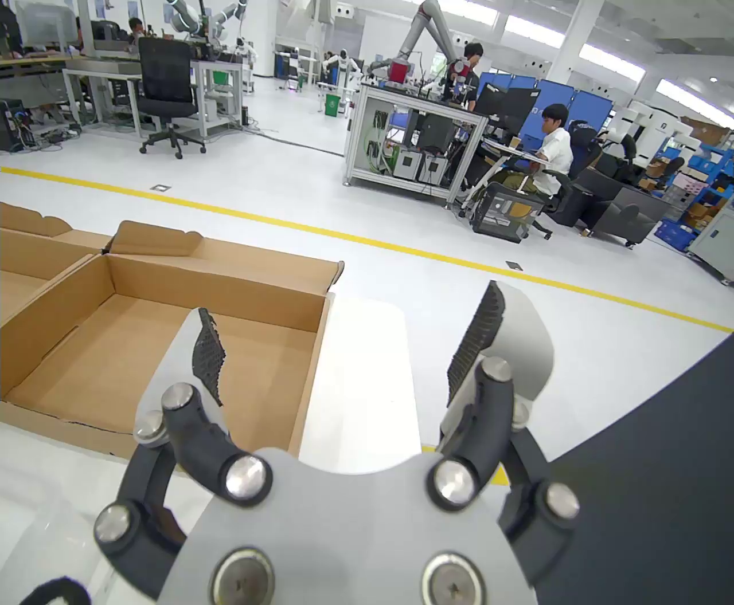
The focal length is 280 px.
farther from lens, the spot at pixel (311,131) or the spot at pixel (487,563): spot at pixel (311,131)
the spot at pixel (620,382)-to-spot at pixel (398,142) depth gap (cm): 146
camera range to the spot at pixel (404,217) (cm): 258
est. distance the spot at pixel (620,382) to the spot at pixel (487,563) (cm): 216
deeper object, the spot at pixel (144,234) vs the spot at pixel (261,86): spot at pixel (261,86)
Euclidean the spot at pixel (144,234)–the spot at pixel (311,131) (cm): 456
